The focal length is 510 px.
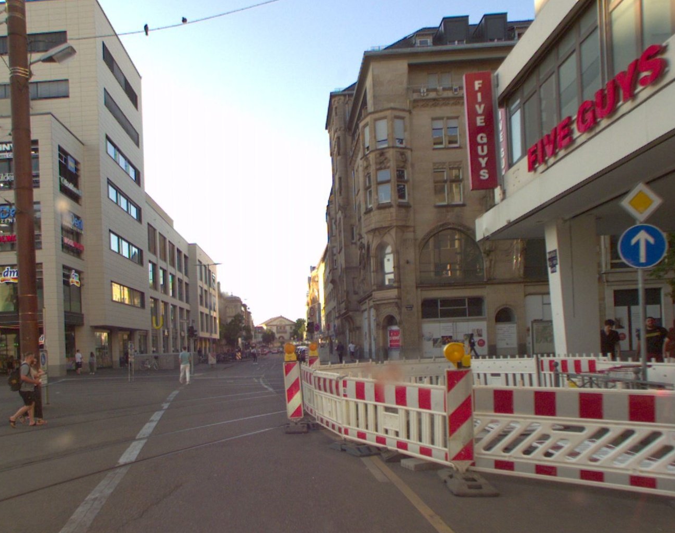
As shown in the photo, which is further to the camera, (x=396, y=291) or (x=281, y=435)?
(x=396, y=291)

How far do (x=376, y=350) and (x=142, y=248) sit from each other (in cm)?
2824

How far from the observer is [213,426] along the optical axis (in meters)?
9.13

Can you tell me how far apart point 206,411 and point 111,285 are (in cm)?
3369

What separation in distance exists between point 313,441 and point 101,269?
3712 centimetres

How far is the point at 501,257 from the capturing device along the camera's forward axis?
121 feet

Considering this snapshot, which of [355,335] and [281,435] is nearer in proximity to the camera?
[281,435]

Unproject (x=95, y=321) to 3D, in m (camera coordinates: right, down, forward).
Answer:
(-19.76, 4.21, 38.73)

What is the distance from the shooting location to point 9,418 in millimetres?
10000

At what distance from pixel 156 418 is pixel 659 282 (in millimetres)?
36778

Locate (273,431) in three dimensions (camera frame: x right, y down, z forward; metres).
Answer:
(-1.15, 2.86, 8.59)

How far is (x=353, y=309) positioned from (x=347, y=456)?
40278mm

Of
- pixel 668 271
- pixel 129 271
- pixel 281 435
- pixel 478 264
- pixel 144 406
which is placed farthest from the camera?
pixel 129 271

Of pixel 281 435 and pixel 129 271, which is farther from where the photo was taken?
pixel 129 271

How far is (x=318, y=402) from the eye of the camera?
9185 millimetres

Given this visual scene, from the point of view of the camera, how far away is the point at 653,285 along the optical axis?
37.6m

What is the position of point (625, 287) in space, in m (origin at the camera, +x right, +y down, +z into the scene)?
(18.76, 1.68, 37.31)

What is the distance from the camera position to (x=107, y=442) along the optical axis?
25.6 feet

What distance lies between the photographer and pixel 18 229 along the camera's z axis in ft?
43.4

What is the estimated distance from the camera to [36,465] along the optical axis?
6071 mm

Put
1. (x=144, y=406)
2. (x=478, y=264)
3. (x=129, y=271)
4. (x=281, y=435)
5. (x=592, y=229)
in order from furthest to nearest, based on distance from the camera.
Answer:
(x=129, y=271)
(x=478, y=264)
(x=592, y=229)
(x=144, y=406)
(x=281, y=435)

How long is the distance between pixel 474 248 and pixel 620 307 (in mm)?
10353

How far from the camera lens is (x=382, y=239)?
36.8 m
